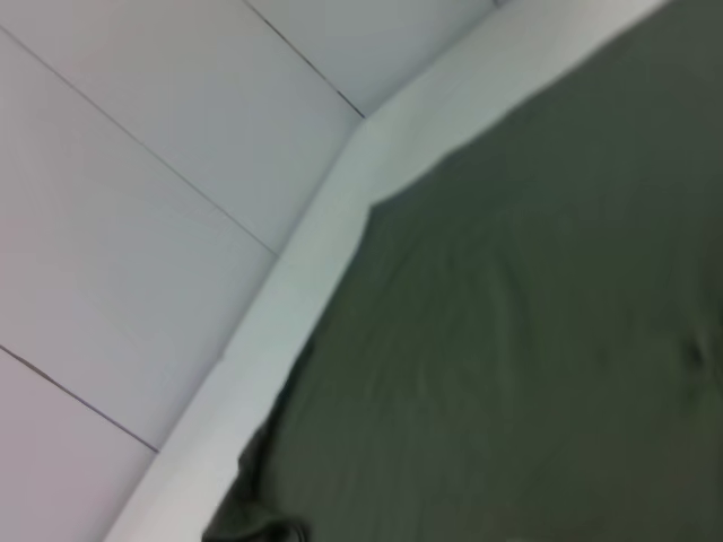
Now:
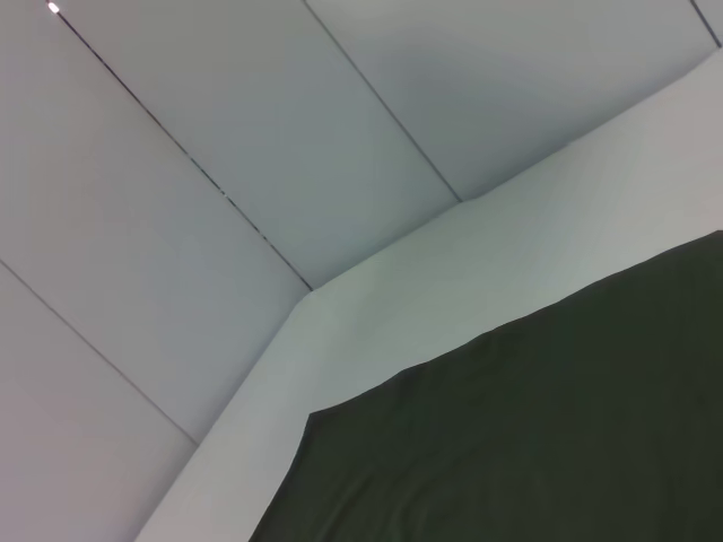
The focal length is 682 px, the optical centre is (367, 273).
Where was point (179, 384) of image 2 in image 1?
[257, 205]
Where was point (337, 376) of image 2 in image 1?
[391, 174]
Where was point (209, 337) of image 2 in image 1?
[278, 164]
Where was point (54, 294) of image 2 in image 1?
[142, 130]
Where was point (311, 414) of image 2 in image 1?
[370, 206]
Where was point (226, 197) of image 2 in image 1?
[278, 33]
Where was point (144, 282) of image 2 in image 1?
[215, 117]
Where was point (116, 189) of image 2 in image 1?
[179, 32]
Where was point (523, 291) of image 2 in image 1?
[547, 66]
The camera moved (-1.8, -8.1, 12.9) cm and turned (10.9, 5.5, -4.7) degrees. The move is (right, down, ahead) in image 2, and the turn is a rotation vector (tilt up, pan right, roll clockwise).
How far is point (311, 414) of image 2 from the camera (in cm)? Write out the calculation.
Match in image 1: (370, 206)
Lens distortion: small
With the camera's turn undone = (370, 206) rotated by (-10.9, -5.5, 4.7) degrees = (304, 334)
Disparity in y = 334 − 414 = -80 px
Pixels from centre = 334 − 273 = 61 px
Depth = (focal length × move down − pixels from centre × move ahead) / disparity = (682 × (-8.1) − 61 × 12.9) / (-80) = (-5524.2 − 786.9) / (-80) = -6311.1 / (-80) = 78.9 cm
